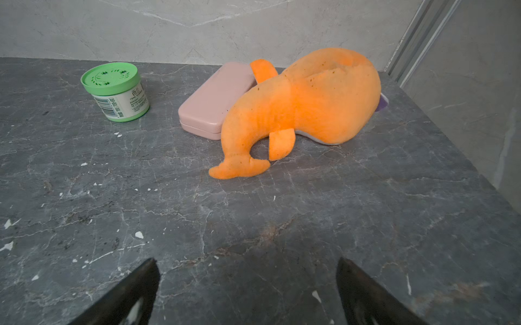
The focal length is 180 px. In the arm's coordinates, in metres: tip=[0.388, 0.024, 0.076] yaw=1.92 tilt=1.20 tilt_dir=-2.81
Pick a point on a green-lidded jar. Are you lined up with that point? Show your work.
Green-lidded jar: at (115, 91)
Spot straight below the gripper: (249, 291)
Offset right in the image ≈ -0.170 m
Offset up in the image ≈ 0.185 m
Image right, in the arm's axes = (cos(yaw), sin(yaw)) = (cos(1.92), sin(1.92)) = (-0.342, 0.940)
Image up, in the arm's axes = (-sin(yaw), cos(yaw)) = (-0.940, -0.342)
Move = offset right · image right + offset up · image up = -0.170 · (-0.342, 0.940) + 0.185 · (-0.940, -0.342) = (-0.116, -0.223) m
New position = tip + move = (0.388, 0.024) + (-0.116, -0.223) = (0.272, -0.199) m
Distance to move = √((-0.116)² + (-0.223)²) = 0.251 m
Lined up (within 0.02 m)? 0.251 ≥ 0.02, so no
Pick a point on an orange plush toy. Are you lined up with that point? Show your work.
Orange plush toy: at (304, 109)
Spot straight below the gripper: (249, 291)
Offset right in the image ≈ 0.055 m
Offset up in the image ≈ 0.143 m
Image right, in the arm's axes = (cos(yaw), sin(yaw)) = (cos(1.92), sin(1.92)) = (-0.342, 0.940)
Image up, in the arm's axes = (-sin(yaw), cos(yaw)) = (-0.940, -0.342)
Move = offset right · image right + offset up · image up = 0.055 · (-0.342, 0.940) + 0.143 · (-0.940, -0.342) = (-0.153, 0.003) m
New position = tip + move = (0.388, 0.024) + (-0.153, 0.003) = (0.235, 0.027) m
Distance to move = √((-0.153)² + 0.003²) = 0.153 m
Lined up (within 0.02 m)? 0.153 ≥ 0.02, so no
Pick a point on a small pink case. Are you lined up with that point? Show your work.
Small pink case: at (214, 98)
Spot straight below the gripper: (249, 291)
Offset right in the image ≈ -0.052 m
Offset up in the image ≈ 0.205 m
Image right, in the arm's axes = (cos(yaw), sin(yaw)) = (cos(1.92), sin(1.92)) = (-0.342, 0.940)
Image up, in the arm's axes = (-sin(yaw), cos(yaw)) = (-0.940, -0.342)
Move = offset right · image right + offset up · image up = -0.052 · (-0.342, 0.940) + 0.205 · (-0.940, -0.342) = (-0.175, -0.119) m
New position = tip + move = (0.388, 0.024) + (-0.175, -0.119) = (0.213, -0.095) m
Distance to move = √((-0.175)² + (-0.119)²) = 0.212 m
Lined up (within 0.02 m)? 0.212 ≥ 0.02, so no
